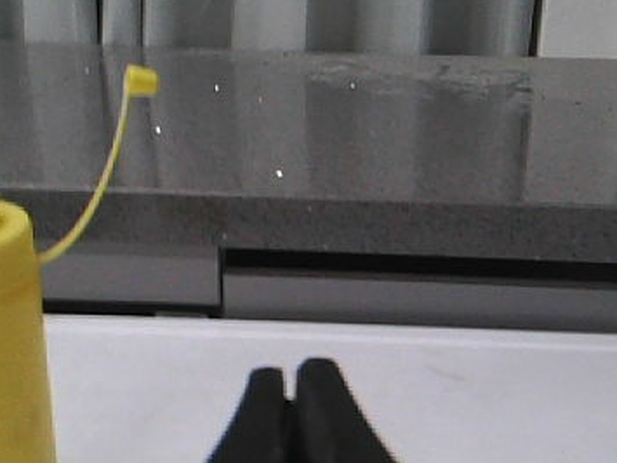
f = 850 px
The scene depth at the spot at column 569, row 413 is 51 cm.
The spot at column 273, row 21 lies at roughly 117 cm from the camera.
From where the picture was taken, the spot at column 315, row 406 is about 10 cm away.
Comparing the spot at column 205, row 239 with the spot at column 110, row 65, the nearer to the camera is the spot at column 205, row 239.
The spot at column 461, row 25 lies at roughly 116 cm from the camera.
Along the camera's viewing axis, the spot at column 515, row 394 is 53 cm out.
